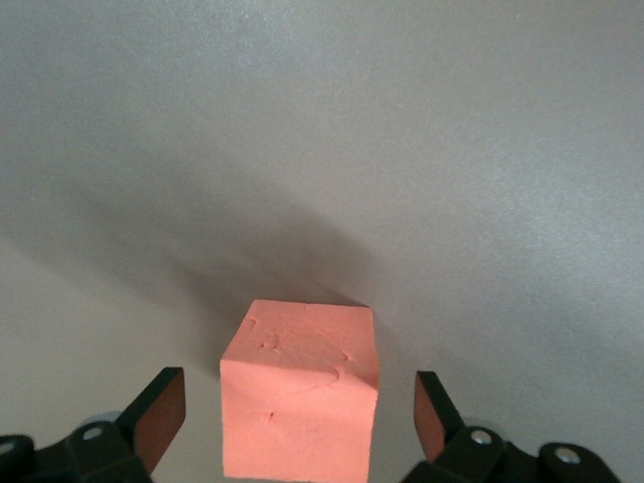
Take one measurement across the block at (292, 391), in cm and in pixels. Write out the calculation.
Real size ~ 5.7 cm
Opposite edges: (222, 386), (376, 397)
Apparent size = sqrt((376 - 222)**2 + (397 - 386)**2) = 154 px
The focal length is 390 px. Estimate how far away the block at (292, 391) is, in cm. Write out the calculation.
Distance from the camera = focal length * real size / apparent size = 390 * 5.7 / 154 = 14.4 cm
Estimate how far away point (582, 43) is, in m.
0.164
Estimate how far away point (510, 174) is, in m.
0.180
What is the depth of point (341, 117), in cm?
17.9
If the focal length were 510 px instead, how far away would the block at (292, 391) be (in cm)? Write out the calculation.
Distance from the camera = focal length * real size / apparent size = 510 * 5.7 / 154 = 18.9 cm
